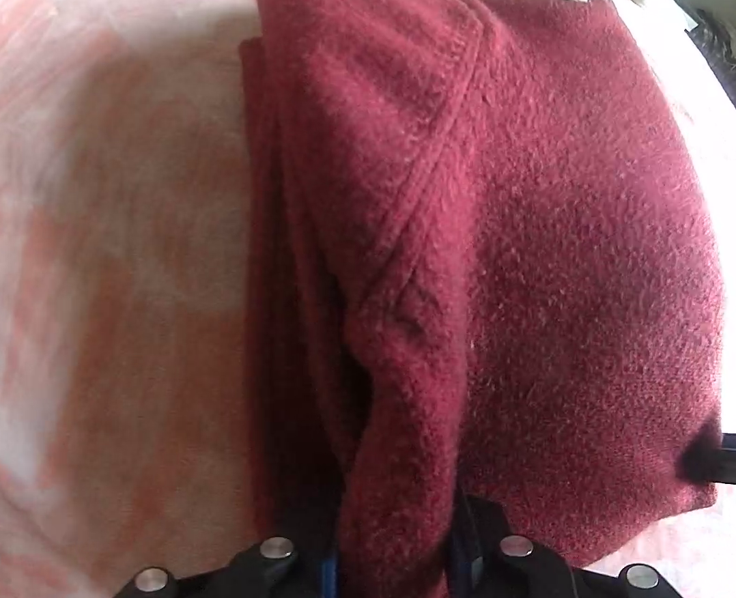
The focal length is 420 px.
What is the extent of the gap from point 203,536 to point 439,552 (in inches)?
2.87

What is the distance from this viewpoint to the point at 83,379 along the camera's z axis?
108 mm

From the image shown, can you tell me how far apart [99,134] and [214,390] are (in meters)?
0.114

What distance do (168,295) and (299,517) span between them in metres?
0.083

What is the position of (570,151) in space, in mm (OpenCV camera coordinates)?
(69, -54, 128)

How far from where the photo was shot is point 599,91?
14.7 cm

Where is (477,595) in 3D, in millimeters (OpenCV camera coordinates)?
(19, 52, 59)

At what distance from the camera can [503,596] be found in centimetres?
5.8

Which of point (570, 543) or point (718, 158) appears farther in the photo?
point (718, 158)

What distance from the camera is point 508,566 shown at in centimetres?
6.2

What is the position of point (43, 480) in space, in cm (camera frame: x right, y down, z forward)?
(-10.4, 5.1, 9.3)

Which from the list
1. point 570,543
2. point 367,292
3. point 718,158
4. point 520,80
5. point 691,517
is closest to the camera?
point 367,292

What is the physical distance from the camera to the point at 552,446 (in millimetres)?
109

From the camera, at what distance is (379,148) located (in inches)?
3.78

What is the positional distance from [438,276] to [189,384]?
0.081 m

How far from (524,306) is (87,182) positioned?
0.157m

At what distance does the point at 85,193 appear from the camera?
126 millimetres

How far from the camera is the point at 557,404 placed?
0.110 m

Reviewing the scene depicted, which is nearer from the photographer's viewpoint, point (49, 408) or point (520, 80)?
point (49, 408)

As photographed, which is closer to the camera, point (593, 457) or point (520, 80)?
point (593, 457)

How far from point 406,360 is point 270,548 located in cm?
4.7

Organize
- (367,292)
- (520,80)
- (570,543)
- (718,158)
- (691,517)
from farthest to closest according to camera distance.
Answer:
(718,158)
(691,517)
(520,80)
(570,543)
(367,292)

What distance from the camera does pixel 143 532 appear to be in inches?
3.88
